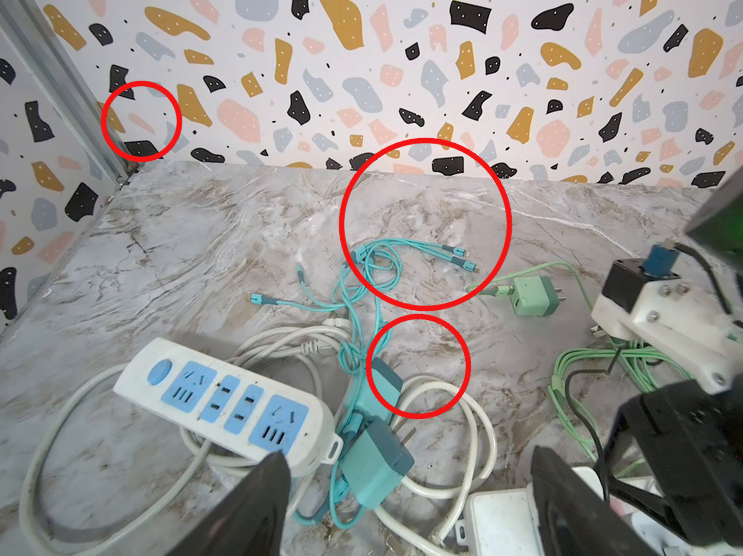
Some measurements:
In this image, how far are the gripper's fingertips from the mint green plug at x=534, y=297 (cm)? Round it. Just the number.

30

